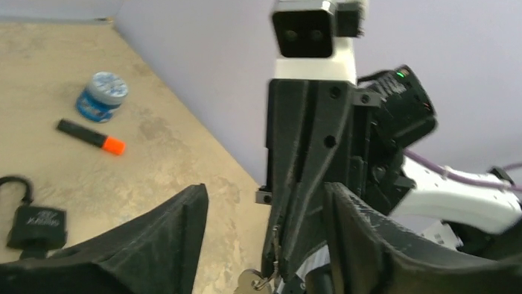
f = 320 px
How far should I advance the hand so its fingertips are level with the black square padlock, in millimeters?
86
sideways offset the black square padlock vs gripper
Answer in millimeters. Positive means left.
282
whats the distance gripper tips -> the silver key
Answer in millimeters.
56
